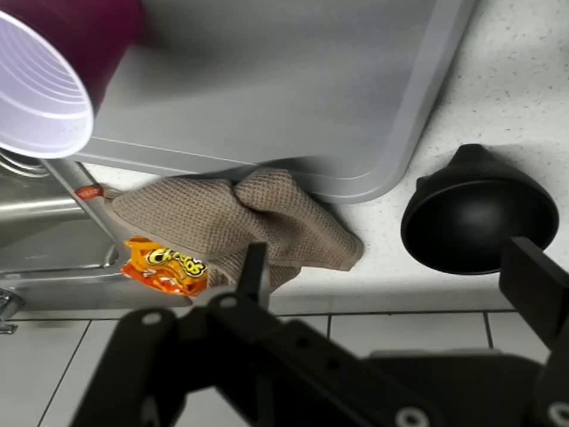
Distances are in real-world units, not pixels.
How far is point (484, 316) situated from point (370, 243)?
7.63 inches

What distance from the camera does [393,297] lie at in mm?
549

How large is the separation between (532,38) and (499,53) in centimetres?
2.2

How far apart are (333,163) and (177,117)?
0.144 m

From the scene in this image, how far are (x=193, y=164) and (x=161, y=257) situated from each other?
13.9 cm

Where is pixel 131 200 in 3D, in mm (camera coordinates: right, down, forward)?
(-144, -13, 414)

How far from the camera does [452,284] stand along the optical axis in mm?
511

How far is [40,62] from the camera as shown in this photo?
0.285 metres

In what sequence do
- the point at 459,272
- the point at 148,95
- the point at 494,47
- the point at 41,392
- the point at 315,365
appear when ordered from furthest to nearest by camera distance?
the point at 41,392
the point at 459,272
the point at 148,95
the point at 494,47
the point at 315,365

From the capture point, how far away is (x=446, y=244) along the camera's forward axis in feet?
1.313

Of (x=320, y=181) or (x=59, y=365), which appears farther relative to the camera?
(x=59, y=365)

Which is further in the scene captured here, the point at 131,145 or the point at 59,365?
the point at 59,365

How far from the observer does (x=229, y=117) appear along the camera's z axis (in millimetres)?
374

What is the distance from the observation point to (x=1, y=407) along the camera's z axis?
66.1 cm

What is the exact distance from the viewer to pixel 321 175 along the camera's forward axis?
0.407m

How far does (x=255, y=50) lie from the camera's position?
0.324 meters

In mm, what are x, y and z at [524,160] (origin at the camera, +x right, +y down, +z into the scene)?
(207, -46, 364)

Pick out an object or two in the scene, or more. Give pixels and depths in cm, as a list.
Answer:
- brown cloth (188, 207): 38.4 cm
- black bowl (472, 226): 39.8 cm
- orange snack bag (166, 266): 51.4 cm
- purple cup (104, 29): 26.0 cm
